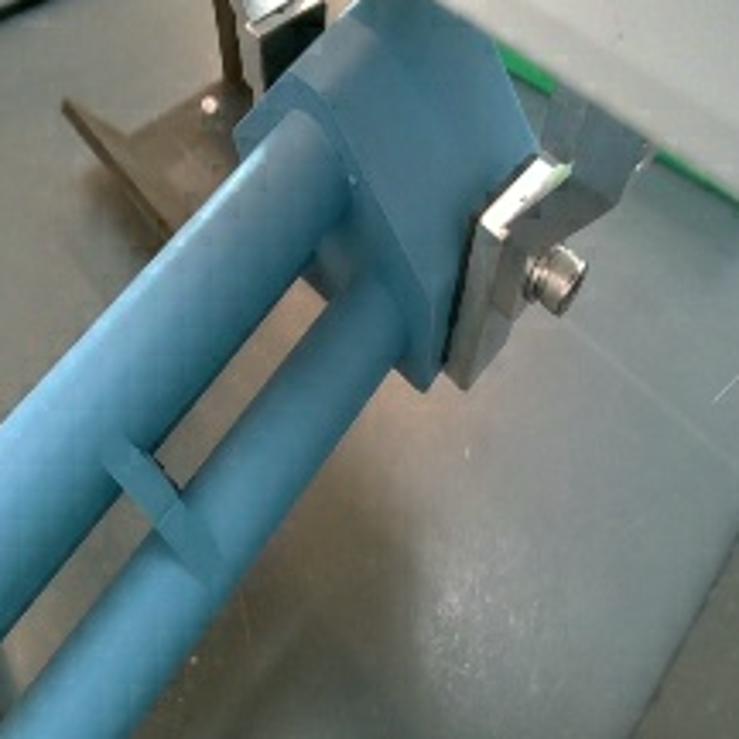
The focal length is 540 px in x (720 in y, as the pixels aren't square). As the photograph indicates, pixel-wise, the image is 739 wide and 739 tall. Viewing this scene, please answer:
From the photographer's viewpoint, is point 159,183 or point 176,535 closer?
point 176,535

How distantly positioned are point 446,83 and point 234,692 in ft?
0.509

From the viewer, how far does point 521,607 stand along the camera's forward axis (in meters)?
0.196

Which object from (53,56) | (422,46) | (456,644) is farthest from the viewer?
(53,56)

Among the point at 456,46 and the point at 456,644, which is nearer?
the point at 456,46

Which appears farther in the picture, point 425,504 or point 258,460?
point 425,504

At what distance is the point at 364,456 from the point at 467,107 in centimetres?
12.3

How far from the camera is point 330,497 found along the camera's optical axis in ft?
0.698

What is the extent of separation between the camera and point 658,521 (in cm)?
21.4

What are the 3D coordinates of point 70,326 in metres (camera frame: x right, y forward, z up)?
(-0.143, 0.247, 0.015)

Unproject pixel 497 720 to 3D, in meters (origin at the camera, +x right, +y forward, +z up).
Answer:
(0.042, 0.178, -0.086)

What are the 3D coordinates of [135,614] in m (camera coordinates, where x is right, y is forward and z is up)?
(-0.045, 0.100, -0.035)

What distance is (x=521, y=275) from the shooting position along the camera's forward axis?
0.113 m

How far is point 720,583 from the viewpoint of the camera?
194 mm

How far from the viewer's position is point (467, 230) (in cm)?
12.2

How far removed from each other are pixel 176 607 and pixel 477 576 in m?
0.127

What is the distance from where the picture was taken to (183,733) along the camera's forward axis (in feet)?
0.562

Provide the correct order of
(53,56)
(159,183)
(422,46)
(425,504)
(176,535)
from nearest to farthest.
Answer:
1. (176,535)
2. (422,46)
3. (425,504)
4. (159,183)
5. (53,56)

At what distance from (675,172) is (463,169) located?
0.252 meters

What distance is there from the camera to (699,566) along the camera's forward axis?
0.206m

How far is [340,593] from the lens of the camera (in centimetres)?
19.5

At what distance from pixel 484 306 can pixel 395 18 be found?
0.170ft
